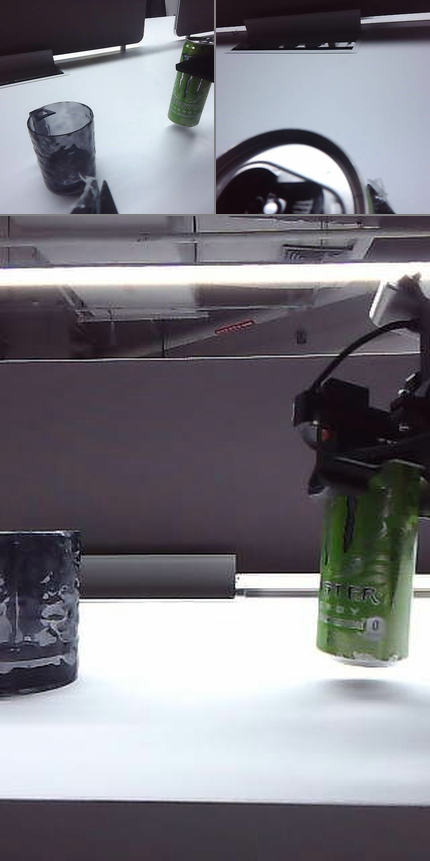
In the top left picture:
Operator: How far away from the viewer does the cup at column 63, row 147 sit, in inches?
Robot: That's 9 inches.
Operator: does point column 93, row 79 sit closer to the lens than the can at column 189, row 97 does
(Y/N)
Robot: N
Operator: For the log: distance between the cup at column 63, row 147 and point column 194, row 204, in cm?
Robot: The distance is about 18 centimetres.
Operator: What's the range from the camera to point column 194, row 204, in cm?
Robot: 25 centimetres from the camera.
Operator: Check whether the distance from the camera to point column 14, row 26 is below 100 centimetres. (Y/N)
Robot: Y
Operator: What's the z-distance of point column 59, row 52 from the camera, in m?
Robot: 0.71 metres or so.
